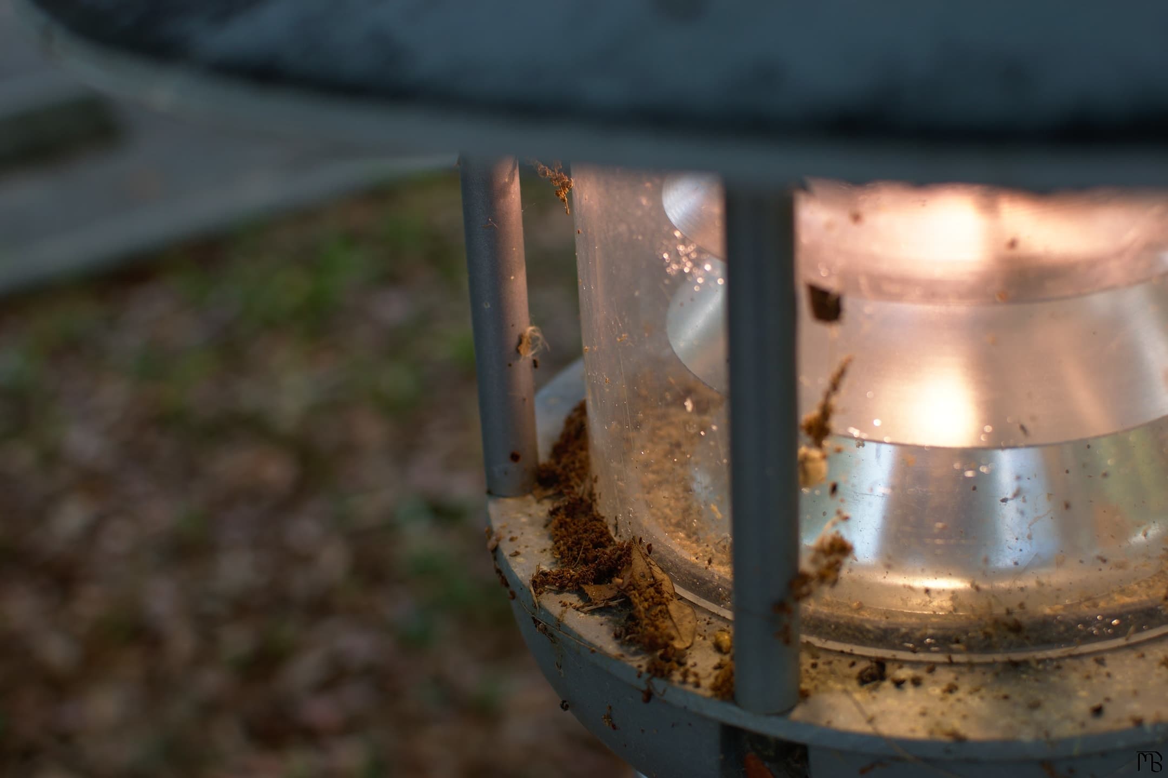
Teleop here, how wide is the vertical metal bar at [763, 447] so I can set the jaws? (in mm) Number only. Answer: 14
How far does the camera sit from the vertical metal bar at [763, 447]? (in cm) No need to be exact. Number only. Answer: 42
